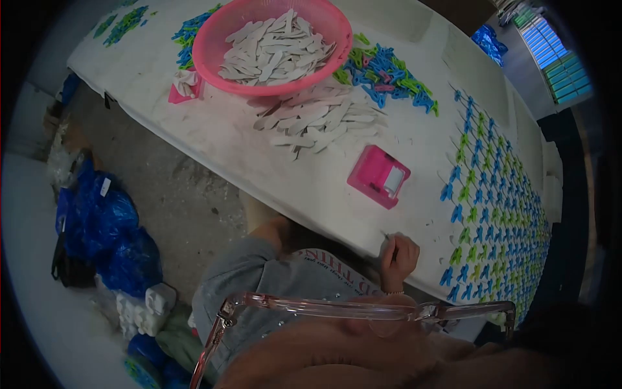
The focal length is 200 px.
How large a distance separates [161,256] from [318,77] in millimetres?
1553

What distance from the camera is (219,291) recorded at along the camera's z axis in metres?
0.184

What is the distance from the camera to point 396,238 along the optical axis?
1.261 ft

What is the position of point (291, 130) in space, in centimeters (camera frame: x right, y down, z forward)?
(-3.3, -14.4, 39.4)

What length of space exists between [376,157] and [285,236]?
0.924 ft

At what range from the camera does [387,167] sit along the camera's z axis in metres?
0.386

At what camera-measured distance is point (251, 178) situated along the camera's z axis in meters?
0.408

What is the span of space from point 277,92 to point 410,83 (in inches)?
13.58

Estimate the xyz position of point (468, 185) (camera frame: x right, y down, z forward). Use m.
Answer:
(0.452, -0.040, 0.421)

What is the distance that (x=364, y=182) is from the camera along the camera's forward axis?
384 mm

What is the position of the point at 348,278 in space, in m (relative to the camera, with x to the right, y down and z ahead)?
(0.068, 0.130, 0.305)

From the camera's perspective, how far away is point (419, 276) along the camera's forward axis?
1.401 feet

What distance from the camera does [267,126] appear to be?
0.404m

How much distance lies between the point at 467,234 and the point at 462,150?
0.235 meters

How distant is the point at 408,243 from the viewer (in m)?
0.374

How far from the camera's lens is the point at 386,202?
1.294ft

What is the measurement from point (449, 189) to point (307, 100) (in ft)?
1.363
